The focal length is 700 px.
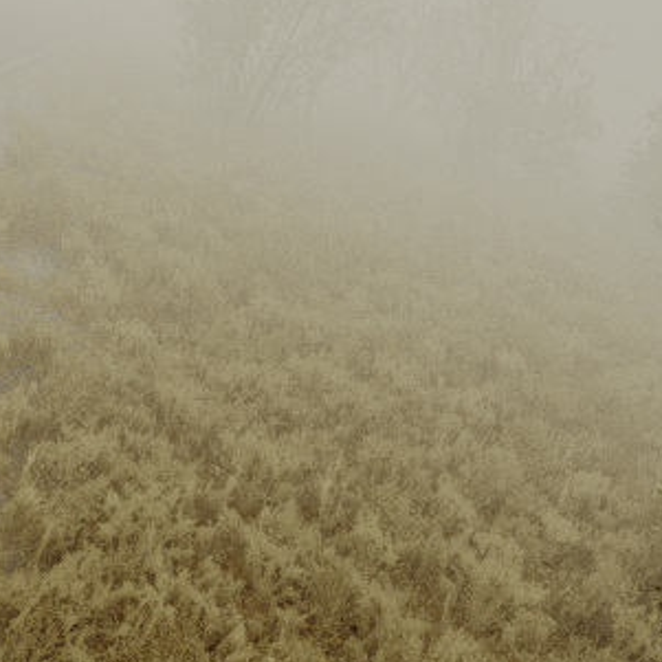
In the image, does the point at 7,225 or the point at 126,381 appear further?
the point at 7,225

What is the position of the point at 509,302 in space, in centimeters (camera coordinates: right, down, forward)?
(296, -46, 1248)

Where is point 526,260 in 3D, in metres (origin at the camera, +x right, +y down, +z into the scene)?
(3.90, -1.40, 15.03)

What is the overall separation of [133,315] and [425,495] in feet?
12.7

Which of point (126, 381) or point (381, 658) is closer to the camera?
point (381, 658)

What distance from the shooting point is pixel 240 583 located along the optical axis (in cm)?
448

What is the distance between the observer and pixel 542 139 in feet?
90.5

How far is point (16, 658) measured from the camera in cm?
360

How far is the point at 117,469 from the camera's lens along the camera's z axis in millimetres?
4706

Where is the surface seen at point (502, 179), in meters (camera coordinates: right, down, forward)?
(6.26, -5.63, 27.60)

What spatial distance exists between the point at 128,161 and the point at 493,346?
7370mm

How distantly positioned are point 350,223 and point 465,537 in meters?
8.86

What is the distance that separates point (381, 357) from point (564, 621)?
10.3 ft

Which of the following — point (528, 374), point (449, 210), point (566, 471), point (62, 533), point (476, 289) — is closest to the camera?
point (62, 533)

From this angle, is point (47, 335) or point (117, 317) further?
point (117, 317)

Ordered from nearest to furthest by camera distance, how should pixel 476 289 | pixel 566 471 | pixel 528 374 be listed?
pixel 566 471
pixel 528 374
pixel 476 289

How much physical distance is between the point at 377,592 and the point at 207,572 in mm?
1064

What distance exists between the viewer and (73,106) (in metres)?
17.1

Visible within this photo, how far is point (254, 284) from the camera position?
893 centimetres

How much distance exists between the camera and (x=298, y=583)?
14.8ft

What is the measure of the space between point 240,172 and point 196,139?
5.55ft

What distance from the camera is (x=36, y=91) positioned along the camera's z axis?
17.8 m

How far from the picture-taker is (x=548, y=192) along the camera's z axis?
2749cm
